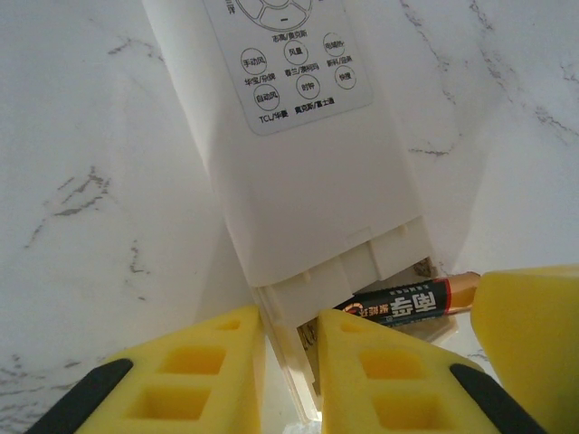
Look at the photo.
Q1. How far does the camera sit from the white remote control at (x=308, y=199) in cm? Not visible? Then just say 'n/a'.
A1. 8.4

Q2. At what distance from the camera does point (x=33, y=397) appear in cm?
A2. 7.5

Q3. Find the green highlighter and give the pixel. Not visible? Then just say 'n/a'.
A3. n/a

